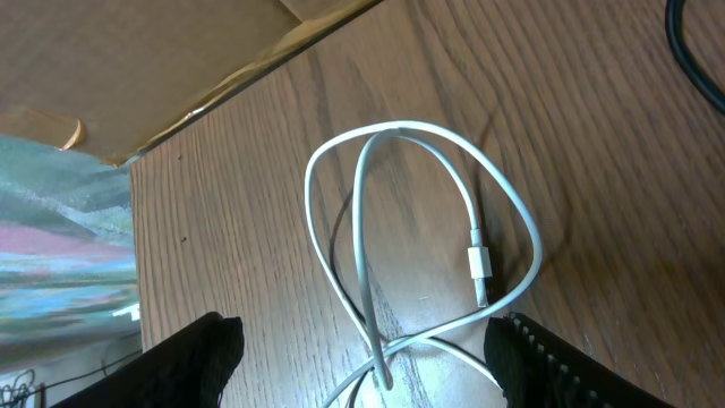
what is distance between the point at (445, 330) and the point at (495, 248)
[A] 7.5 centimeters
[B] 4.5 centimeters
B
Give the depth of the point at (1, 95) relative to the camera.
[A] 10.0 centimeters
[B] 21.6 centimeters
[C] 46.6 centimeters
B
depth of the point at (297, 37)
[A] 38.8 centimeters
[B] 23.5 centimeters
B
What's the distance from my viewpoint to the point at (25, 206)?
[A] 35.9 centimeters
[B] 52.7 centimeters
A
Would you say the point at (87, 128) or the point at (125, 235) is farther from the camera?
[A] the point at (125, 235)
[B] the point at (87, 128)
A
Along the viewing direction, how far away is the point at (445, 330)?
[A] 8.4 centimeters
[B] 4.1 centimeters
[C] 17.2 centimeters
C
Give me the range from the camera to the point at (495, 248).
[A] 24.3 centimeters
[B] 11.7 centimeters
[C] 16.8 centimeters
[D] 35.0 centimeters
C
